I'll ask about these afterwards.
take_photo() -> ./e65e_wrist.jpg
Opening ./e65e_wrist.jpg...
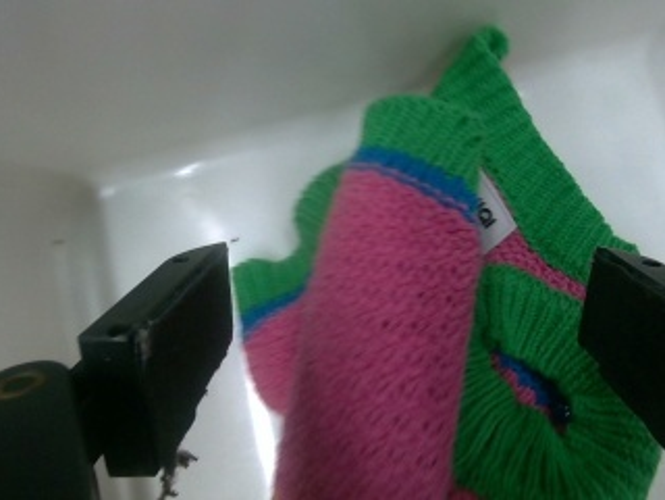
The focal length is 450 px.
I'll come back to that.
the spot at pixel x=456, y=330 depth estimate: 11.2 cm
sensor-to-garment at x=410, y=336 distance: 10.9 cm
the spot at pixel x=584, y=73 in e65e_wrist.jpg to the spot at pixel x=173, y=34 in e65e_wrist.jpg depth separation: 4.0 cm
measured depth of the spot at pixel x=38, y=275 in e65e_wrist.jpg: 15.5 cm
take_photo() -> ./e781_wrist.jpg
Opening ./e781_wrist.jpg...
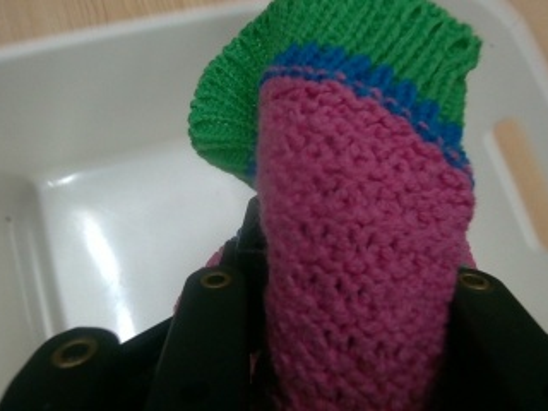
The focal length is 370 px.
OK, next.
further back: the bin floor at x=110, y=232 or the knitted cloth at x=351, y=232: the bin floor
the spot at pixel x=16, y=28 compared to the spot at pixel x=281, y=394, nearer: the spot at pixel x=281, y=394
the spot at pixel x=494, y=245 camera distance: 21.8 cm
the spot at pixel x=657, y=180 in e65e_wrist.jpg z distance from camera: 15.5 cm
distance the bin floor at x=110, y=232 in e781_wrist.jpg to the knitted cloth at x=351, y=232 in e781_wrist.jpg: 18.4 cm
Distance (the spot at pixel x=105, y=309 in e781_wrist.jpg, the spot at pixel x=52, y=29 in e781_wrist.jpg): 17.5 cm
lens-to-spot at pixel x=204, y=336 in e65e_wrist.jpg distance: 8.6 cm
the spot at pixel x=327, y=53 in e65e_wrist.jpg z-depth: 14.0 cm
